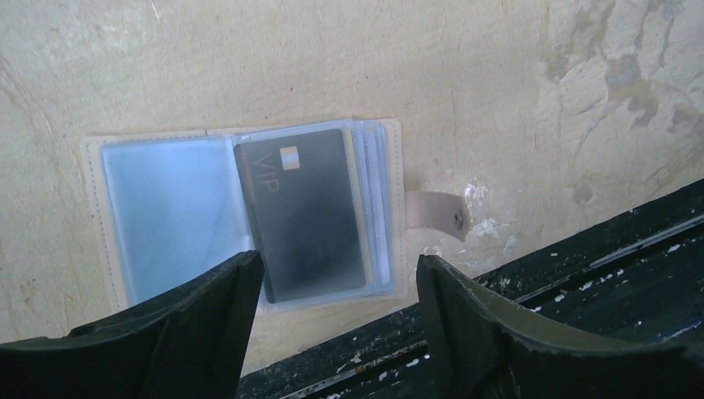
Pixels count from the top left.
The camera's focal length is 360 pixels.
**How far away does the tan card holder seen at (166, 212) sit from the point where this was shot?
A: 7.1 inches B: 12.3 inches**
A: 7.1 inches

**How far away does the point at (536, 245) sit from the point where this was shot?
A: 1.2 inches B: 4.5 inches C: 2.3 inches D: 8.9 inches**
D: 8.9 inches

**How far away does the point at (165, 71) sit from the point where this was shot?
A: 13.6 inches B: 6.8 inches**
B: 6.8 inches

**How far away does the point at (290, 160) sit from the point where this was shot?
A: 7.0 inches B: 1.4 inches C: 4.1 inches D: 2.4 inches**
A: 7.0 inches

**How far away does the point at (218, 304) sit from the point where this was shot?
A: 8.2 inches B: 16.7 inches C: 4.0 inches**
C: 4.0 inches

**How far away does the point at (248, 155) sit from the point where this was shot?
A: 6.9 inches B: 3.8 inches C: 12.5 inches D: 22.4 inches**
A: 6.9 inches

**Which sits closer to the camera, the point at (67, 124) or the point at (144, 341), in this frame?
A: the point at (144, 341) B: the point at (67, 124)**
A: the point at (144, 341)

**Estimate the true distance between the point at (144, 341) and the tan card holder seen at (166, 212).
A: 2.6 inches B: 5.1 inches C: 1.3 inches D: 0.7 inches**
B: 5.1 inches

